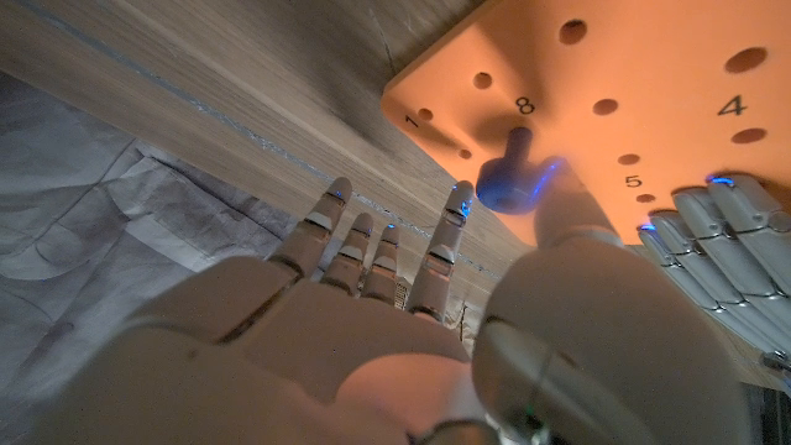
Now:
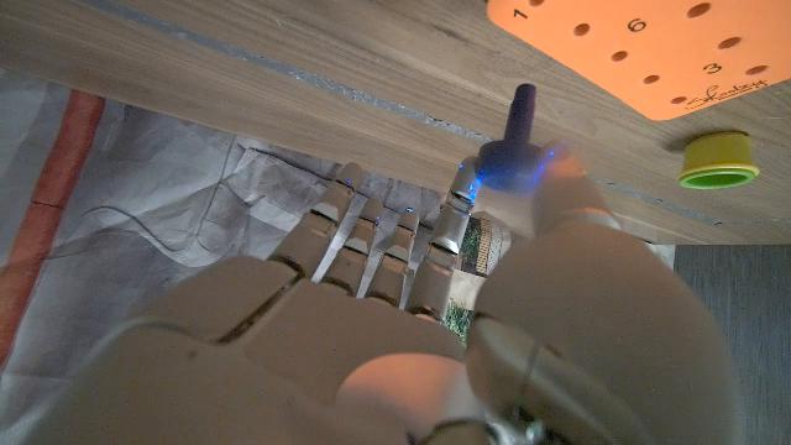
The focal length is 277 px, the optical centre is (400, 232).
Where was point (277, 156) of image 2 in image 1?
[183, 173]
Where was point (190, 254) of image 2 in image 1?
[17, 262]
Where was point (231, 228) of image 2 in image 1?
[93, 240]
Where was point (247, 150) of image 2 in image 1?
[146, 157]
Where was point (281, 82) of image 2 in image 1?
[183, 106]
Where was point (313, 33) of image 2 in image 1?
[213, 76]
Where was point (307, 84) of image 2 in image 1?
[212, 118]
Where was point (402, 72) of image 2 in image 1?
[308, 138]
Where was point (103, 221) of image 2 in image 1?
out of view
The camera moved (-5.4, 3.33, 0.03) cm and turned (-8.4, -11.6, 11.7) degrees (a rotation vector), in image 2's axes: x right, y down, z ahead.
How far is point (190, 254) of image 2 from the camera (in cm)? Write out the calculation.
Same point in image 1: (17, 262)
Lens distortion: small
With the camera's turn undone = (17, 262) rotated by (8.4, 11.6, -11.7) degrees = (158, 275)
Parallax in x = 158 - 190 = -32 px
Pixels from centre = 158 - 400 = -242 px
Depth = (focal length * move right - pixels from centre * move ahead) / parallax = (277 * (-5.4) - (-242) * 0.03) / (-32) = (-1495.8 - (-7.26)) / (-32) = -1488.54 / (-32) = 46.5 cm
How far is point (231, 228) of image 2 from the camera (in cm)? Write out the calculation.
Same point in image 1: (93, 240)
Lens distortion: small
With the camera's turn undone = (93, 240) rotated by (8.4, 11.6, -11.7) degrees = (200, 248)
Parallax in x = 200 - 231 = -31 px
Pixels from centre = 200 - 400 = -200 px
Depth = (focal length * move right - pixels from centre * move ahead) / parallax = (277 * (-5.4) - (-200) * 0.03) / (-31) = (-1495.8 - (-6)) / (-31) = -1489.8 / (-31) = 48.1 cm
